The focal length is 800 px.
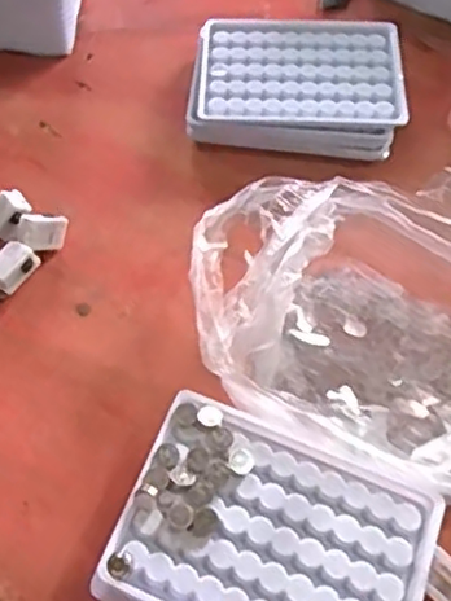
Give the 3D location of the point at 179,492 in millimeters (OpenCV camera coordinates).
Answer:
(-21, 85, 372)

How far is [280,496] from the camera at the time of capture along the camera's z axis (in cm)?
37.9

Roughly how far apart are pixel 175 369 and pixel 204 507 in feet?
0.306

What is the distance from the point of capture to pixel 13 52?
0.546 m

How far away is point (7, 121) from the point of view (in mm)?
519

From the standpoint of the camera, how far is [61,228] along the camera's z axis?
46.6 centimetres

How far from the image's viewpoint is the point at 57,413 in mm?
428

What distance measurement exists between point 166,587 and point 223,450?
0.210 feet

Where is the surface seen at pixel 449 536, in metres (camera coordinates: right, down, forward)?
(0.106, 0.111, 0.409)

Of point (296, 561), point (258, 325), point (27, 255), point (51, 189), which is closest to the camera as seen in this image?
point (296, 561)

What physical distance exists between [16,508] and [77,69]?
0.999 feet

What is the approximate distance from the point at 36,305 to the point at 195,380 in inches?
3.95

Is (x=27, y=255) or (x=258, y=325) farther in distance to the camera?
(x=27, y=255)

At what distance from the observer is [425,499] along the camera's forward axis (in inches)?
15.06

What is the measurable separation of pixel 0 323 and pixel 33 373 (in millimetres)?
37

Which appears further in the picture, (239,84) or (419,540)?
(239,84)

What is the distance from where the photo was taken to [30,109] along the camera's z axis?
529 millimetres

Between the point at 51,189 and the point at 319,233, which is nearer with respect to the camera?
the point at 319,233

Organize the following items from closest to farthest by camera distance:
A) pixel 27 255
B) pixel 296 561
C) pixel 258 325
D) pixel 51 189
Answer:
pixel 296 561, pixel 258 325, pixel 27 255, pixel 51 189

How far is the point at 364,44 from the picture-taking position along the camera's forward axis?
53.3 cm

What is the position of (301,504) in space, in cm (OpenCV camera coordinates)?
(3.3, 9.1, 37.9)

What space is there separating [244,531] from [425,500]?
0.274 feet

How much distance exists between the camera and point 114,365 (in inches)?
17.42
